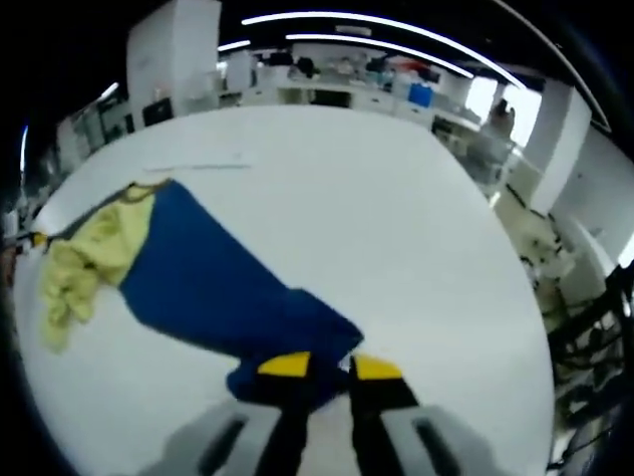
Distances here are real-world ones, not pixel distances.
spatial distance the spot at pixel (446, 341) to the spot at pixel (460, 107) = 499.1 cm
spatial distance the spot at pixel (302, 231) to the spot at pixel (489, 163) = 226.5 cm
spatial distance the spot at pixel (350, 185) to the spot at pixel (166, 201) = 27.4 cm
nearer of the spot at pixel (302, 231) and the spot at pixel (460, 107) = The spot at pixel (302, 231)
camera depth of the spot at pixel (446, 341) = 13.8 cm
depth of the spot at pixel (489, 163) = 148.8 cm
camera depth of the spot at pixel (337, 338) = 12.9 cm
